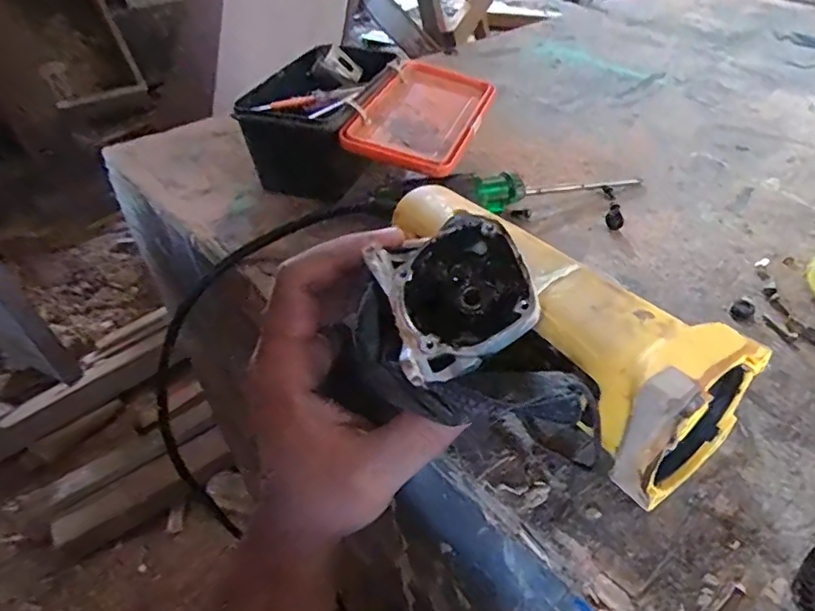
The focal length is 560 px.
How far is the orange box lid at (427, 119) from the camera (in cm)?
40.1
